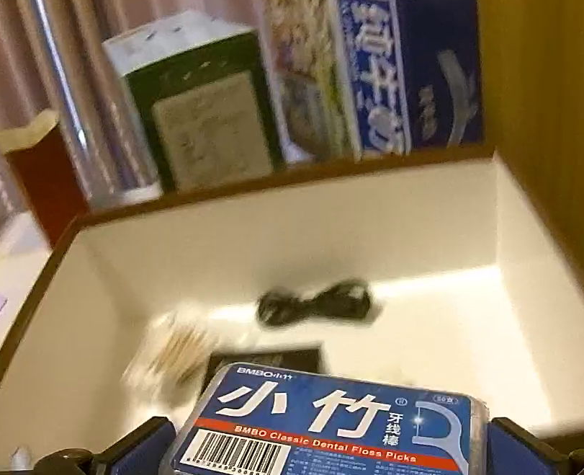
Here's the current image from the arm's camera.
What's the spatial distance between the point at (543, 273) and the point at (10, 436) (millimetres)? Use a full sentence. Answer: distance from the point at (543, 273) to the point at (10, 436) is roughly 349 mm
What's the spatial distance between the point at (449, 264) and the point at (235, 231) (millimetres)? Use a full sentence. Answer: distance from the point at (449, 264) to the point at (235, 231) is roughly 178 mm
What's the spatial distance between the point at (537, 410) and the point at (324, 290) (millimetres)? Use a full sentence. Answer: distance from the point at (537, 410) to the point at (324, 290) is roughly 191 mm
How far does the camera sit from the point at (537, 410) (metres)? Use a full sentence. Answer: In this image, the depth of the point at (537, 410) is roughly 0.316 m.
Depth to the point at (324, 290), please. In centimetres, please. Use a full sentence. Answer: The estimated depth of the point at (324, 290) from the camera is 43.0 cm.
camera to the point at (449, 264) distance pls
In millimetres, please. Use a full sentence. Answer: From where the picture was taken, the point at (449, 264) is about 437 mm away.
